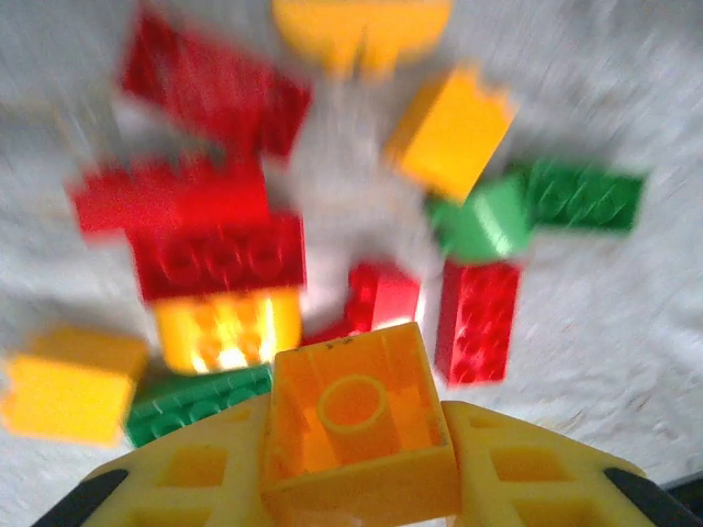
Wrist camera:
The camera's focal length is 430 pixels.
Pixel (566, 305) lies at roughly 24.1 cm from the camera.
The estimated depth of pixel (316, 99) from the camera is 17.9 cm.
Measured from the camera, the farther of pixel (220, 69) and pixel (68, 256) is pixel (68, 256).
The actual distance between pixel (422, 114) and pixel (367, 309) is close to 8.2 cm.
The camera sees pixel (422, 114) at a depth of 16.7 cm.
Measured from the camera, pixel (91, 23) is 15.4 cm away.
